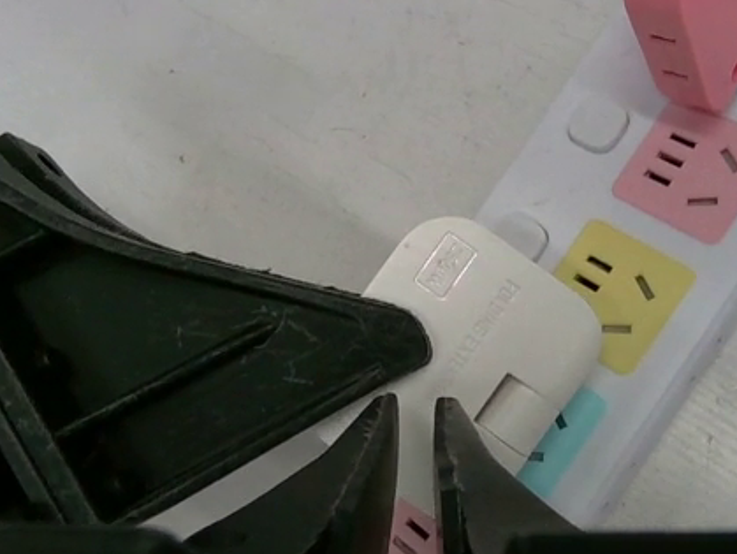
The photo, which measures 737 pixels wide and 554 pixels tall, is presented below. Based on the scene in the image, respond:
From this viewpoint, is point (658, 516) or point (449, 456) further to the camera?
point (658, 516)

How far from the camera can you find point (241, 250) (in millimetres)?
283

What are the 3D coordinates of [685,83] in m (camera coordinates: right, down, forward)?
(0.083, -0.051, 0.176)

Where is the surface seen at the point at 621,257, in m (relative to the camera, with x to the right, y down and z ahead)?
(0.070, -0.005, 0.186)

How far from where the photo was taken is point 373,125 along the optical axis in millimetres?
274

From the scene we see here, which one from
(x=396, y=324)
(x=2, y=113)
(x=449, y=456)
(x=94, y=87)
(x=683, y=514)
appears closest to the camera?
(x=449, y=456)

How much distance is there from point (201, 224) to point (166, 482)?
0.16 metres

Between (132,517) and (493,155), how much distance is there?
16.7 centimetres

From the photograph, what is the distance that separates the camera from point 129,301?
158 mm

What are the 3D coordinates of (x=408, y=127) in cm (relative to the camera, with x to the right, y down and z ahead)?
(1.6, -5.6, 26.6)

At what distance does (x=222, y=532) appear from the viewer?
0.08 m

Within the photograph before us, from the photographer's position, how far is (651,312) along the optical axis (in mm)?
179

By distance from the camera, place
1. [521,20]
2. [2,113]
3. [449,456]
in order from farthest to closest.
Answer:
[2,113], [521,20], [449,456]

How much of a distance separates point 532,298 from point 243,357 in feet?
0.23

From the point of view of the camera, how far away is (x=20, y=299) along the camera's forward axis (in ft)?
0.51

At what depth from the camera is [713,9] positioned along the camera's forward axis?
0.16 meters

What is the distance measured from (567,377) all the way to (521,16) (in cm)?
15.5

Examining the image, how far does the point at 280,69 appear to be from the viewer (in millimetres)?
304

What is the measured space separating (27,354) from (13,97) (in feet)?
0.91

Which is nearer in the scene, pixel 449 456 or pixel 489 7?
pixel 449 456

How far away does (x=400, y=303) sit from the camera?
0.562ft

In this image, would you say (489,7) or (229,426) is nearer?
(229,426)

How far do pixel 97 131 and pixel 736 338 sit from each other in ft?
0.95
